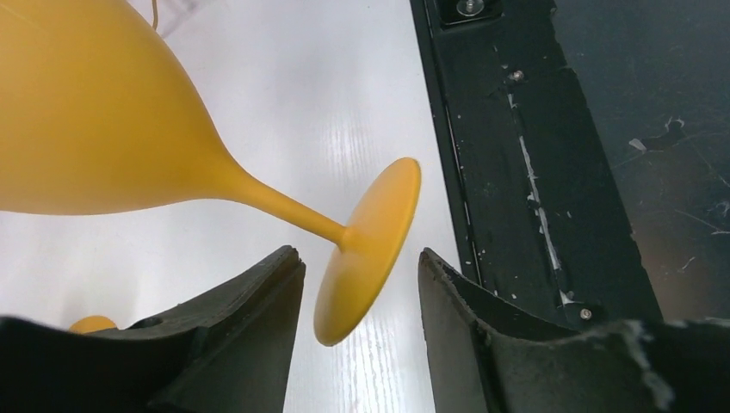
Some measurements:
Along the camera's viewing axis, point x=634, y=101 is 14.1 inches out.
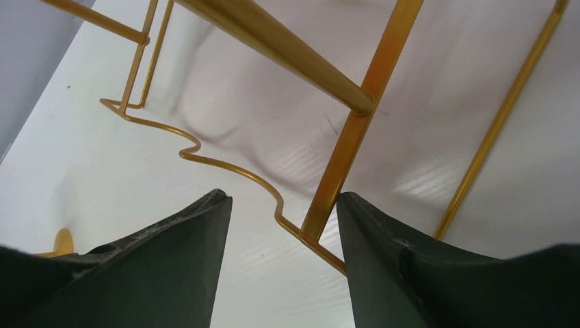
Along the camera's viewing axis, point x=273, y=298 is 8.7 inches out.
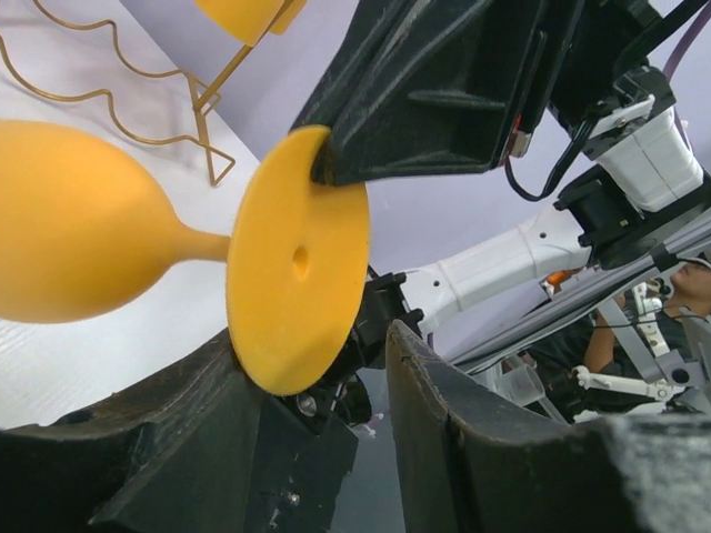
Along the camera's viewing axis, point x=64, y=63 is 20.9 inches out.
